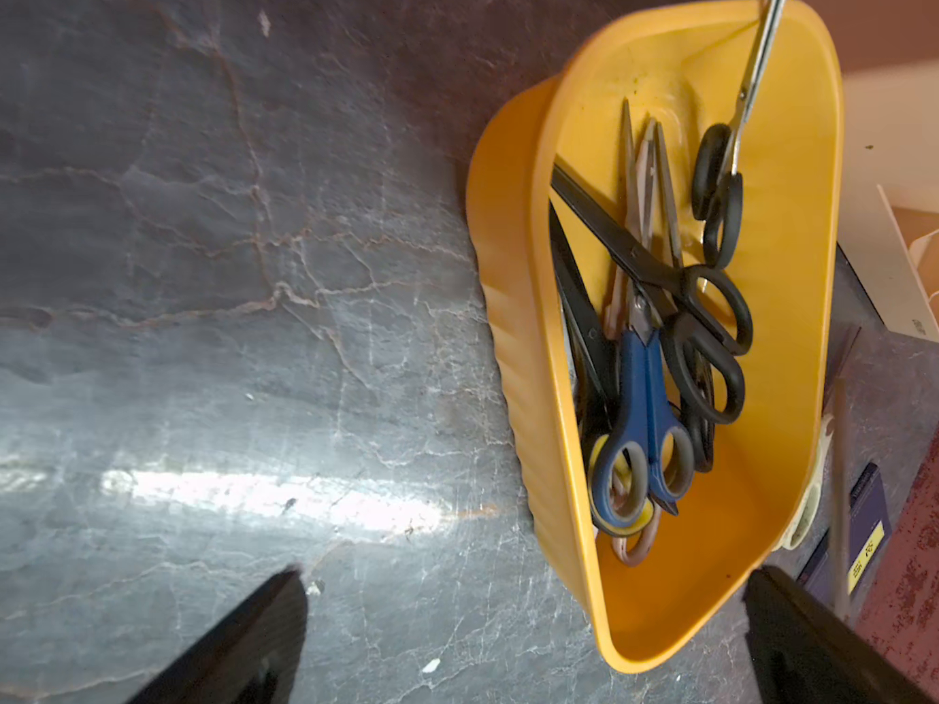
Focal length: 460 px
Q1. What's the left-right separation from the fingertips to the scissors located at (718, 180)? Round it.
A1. 0.09 m to the right.

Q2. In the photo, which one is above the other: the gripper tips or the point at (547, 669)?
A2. The gripper tips.

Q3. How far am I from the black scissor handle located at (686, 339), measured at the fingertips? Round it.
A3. Approximately 0.14 m.

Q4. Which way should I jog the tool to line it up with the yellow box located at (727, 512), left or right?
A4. Right.

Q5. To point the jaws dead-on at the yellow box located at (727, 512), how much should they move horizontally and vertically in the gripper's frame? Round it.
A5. 0.12 m to the right; 0.12 m down.

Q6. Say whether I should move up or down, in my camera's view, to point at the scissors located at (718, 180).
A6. Up.

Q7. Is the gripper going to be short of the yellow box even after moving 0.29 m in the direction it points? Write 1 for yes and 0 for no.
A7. 0

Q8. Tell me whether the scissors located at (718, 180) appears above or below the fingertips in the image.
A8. Above.

